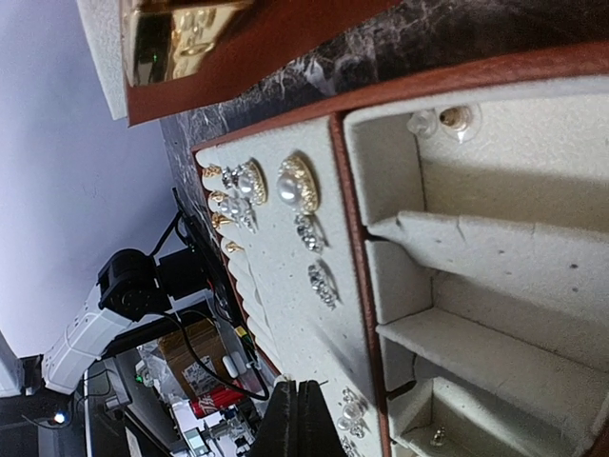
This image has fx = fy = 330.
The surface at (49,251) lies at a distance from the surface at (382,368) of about 64.3cm.
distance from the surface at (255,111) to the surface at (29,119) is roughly 51.1cm
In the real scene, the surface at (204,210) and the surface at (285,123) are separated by 29.6cm, point to point.
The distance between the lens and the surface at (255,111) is 14.7cm.
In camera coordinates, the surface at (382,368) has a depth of 7.9cm.
